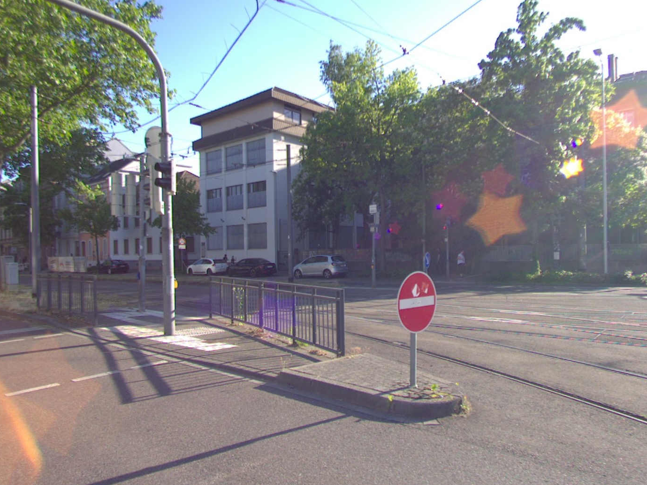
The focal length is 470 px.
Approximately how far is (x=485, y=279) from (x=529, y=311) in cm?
1289

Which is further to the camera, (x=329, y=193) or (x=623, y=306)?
(x=329, y=193)

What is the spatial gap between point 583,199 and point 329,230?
25942mm

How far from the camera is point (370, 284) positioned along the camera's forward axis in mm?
23378

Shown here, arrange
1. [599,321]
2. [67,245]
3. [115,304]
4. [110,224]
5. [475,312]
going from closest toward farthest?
[599,321] → [475,312] → [115,304] → [110,224] → [67,245]

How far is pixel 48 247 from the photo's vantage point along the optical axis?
75.5m

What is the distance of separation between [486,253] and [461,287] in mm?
9245

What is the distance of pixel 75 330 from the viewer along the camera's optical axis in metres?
9.25

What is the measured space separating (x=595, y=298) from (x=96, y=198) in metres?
53.1

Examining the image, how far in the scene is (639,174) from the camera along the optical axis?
86.2 ft

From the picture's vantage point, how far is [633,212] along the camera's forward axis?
25.3 m

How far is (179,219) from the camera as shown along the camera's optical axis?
43517 millimetres

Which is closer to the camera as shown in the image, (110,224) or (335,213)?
(335,213)

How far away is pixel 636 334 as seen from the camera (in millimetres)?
8198

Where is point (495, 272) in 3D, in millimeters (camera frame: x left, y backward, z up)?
(-8969, -24243, -1513)

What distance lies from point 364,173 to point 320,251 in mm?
12182

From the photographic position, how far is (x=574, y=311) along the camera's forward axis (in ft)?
37.7

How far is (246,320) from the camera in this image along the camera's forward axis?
1066 cm

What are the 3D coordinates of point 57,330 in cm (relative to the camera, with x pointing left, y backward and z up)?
(541, -955, -174)

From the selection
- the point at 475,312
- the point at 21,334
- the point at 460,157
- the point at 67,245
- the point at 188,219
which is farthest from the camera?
the point at 67,245

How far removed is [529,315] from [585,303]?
10.5 feet

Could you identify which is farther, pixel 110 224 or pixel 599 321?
pixel 110 224

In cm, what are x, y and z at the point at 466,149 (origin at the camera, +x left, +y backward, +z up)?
(-760, -2487, 477)
